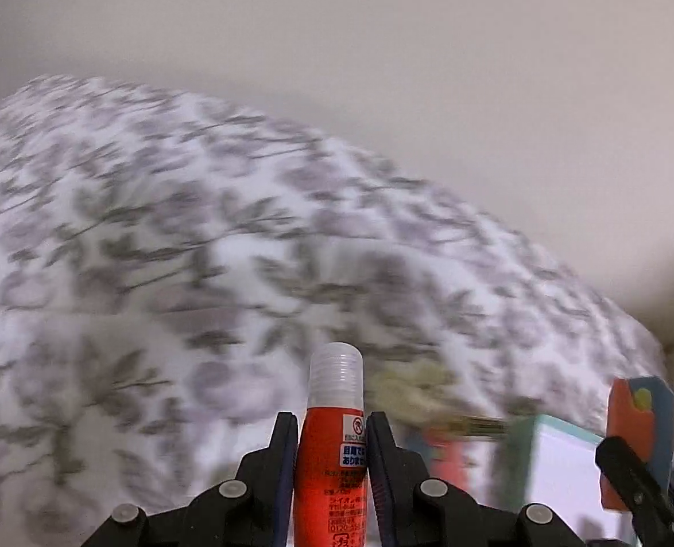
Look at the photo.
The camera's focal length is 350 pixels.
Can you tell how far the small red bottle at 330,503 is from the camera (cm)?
8.8 cm
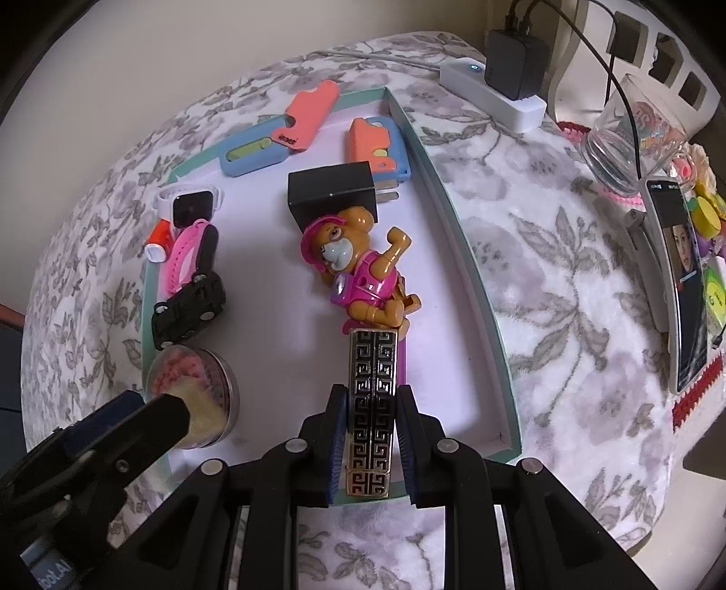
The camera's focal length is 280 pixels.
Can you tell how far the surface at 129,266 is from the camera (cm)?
22.6 cm
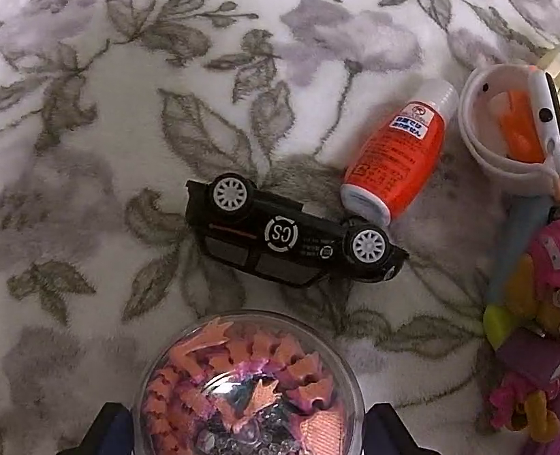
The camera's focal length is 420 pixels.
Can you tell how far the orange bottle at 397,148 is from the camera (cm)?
14.0 cm
